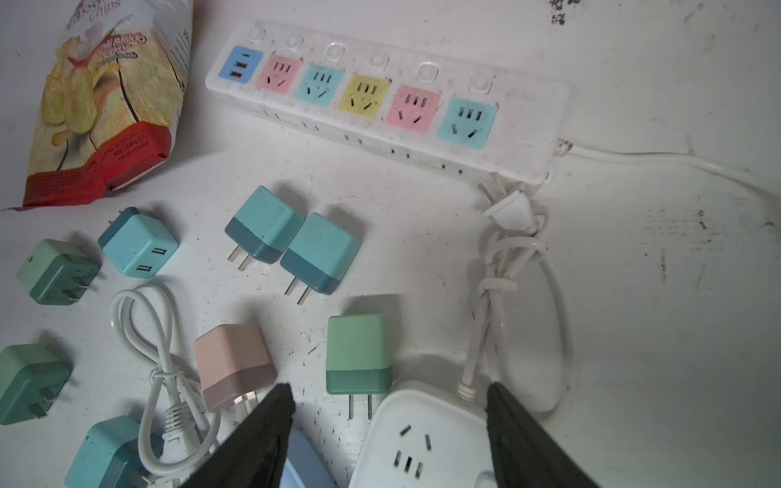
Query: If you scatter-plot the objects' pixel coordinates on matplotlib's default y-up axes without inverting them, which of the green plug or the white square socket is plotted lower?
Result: the green plug
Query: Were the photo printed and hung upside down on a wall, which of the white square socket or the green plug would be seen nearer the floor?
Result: the green plug
